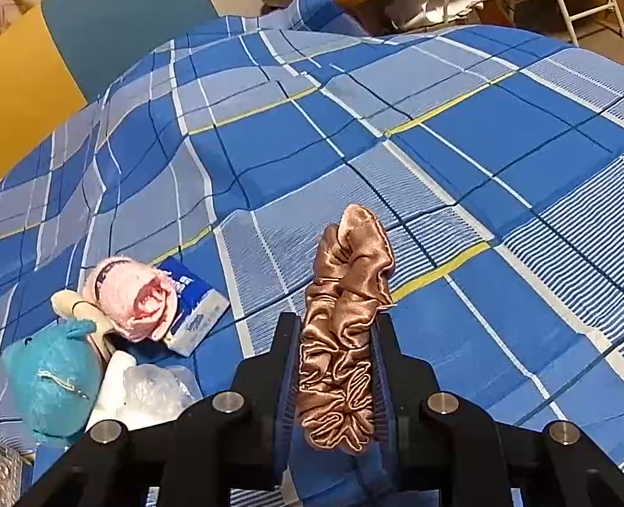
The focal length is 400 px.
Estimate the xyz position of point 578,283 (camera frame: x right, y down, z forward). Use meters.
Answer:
(0.153, 0.020, 0.196)

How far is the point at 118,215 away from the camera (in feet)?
1.497

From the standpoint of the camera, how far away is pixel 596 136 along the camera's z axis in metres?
0.257

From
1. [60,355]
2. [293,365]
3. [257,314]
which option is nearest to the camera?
[293,365]

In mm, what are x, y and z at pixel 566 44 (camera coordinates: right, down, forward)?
(299, -241, 357)

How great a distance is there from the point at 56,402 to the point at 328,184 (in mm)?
265

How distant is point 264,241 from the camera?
31.7cm

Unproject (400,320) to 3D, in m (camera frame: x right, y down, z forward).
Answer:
(0.051, 0.040, 0.232)

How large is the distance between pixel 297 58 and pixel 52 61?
25.05 inches

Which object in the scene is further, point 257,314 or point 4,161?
point 4,161

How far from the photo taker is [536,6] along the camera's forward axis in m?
1.249

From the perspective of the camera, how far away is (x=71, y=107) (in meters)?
0.791

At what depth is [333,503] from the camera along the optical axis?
0.564 ft

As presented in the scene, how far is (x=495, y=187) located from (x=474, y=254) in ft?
0.206

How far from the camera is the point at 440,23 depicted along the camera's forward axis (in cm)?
77.7

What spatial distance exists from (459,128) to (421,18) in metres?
0.643

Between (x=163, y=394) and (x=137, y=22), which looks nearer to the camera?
(x=163, y=394)

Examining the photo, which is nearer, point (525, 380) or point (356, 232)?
point (356, 232)

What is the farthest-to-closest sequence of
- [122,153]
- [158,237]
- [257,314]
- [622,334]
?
[122,153]
[158,237]
[257,314]
[622,334]

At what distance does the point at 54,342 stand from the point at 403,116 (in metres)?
0.347

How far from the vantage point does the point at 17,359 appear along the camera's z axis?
0.193m

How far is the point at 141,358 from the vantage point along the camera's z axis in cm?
29.2

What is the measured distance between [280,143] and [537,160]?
25.1cm
